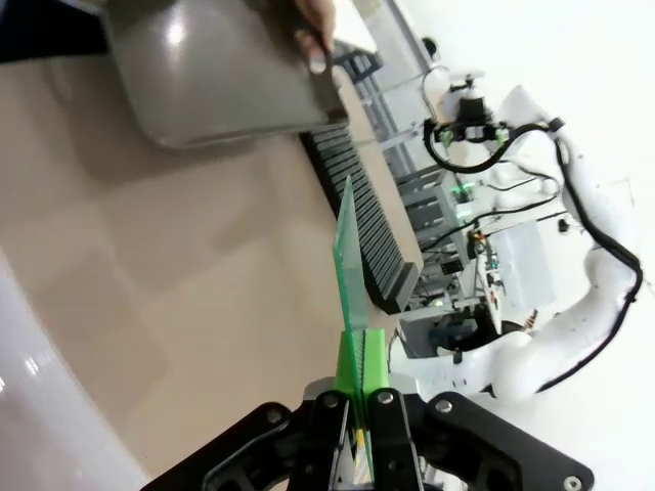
> Please compute the straight-line distance between the spot at (388, 198) and the spot at (570, 256). Report lengths in cm. Round it.
Roughly 262 centimetres.
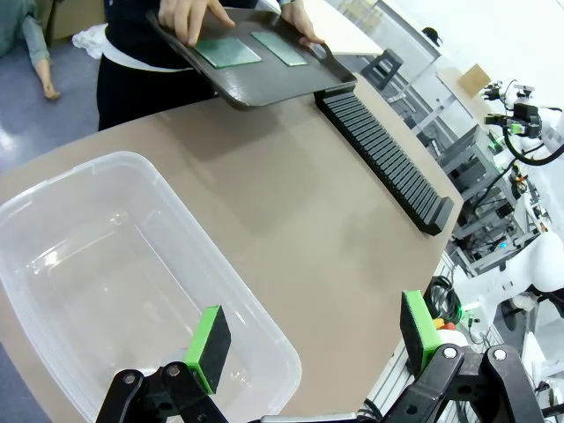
> Please compute the straight-line distance between the spot at (399, 189) and the box at pixel (226, 263). Report lengths in cm. Round it.
Roughly 56 centimetres.
